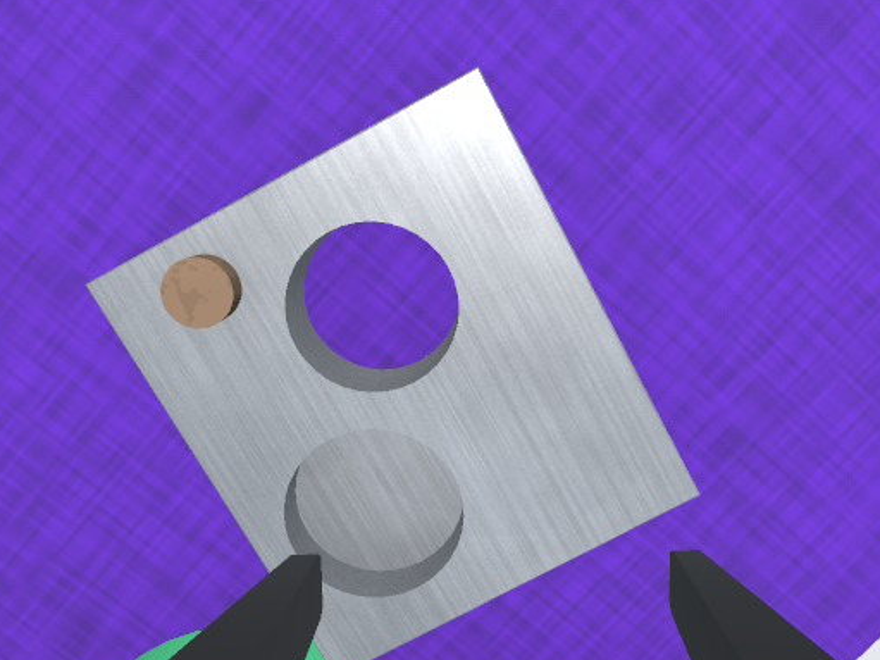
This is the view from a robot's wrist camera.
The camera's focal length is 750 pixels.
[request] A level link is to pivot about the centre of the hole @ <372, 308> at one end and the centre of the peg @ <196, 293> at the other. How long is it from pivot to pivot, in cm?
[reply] 4
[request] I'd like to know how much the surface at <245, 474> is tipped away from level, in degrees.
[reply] 0
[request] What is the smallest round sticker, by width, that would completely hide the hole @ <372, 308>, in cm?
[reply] 4
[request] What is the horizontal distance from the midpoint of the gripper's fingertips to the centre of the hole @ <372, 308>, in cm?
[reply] 5
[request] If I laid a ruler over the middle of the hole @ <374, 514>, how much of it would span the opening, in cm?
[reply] 5
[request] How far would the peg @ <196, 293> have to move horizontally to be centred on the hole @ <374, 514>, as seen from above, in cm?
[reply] 7
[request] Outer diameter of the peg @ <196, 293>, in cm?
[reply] 2
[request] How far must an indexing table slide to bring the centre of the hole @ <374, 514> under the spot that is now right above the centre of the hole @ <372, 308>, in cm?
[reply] 6
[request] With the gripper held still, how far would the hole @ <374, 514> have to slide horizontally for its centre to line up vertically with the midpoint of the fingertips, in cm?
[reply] 4
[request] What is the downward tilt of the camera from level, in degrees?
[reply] 77
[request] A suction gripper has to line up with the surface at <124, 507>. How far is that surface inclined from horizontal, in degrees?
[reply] 0
